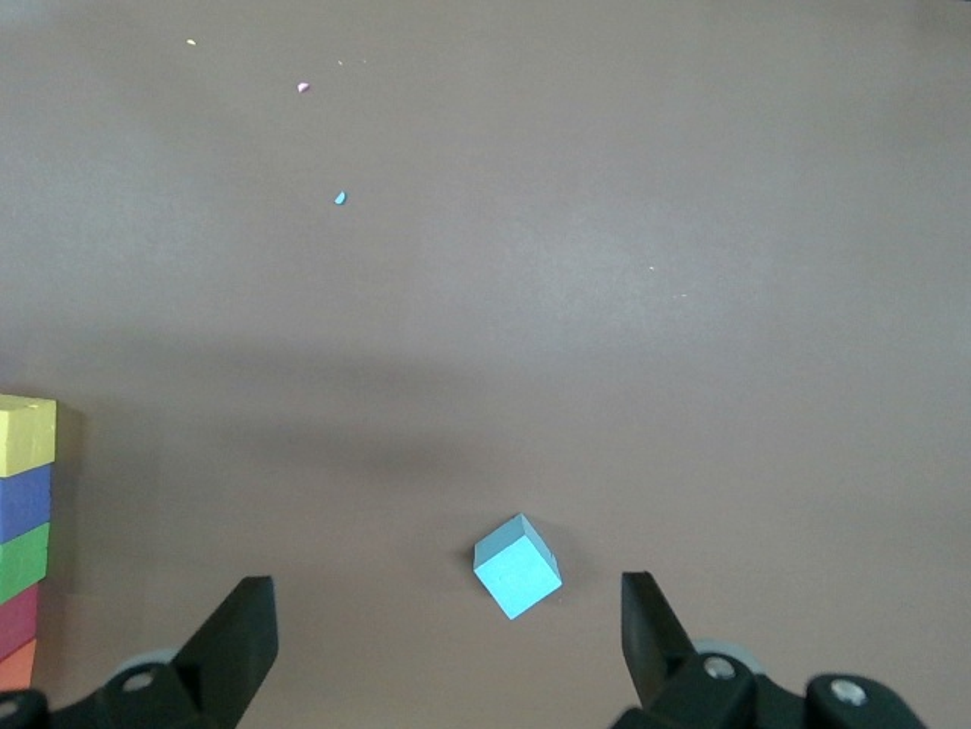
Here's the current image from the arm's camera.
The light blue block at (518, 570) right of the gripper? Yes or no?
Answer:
yes
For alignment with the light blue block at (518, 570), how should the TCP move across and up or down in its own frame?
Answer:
right by 1.6 inches; down by 6.5 inches
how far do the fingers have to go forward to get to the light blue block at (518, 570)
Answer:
13.7 inches
